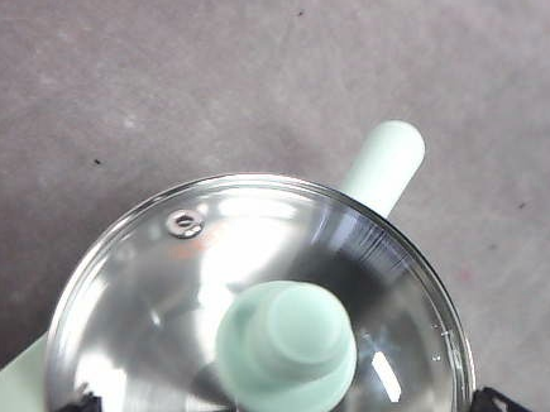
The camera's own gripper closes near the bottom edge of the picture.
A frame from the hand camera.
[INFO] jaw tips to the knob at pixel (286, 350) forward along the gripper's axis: 1.8 inches
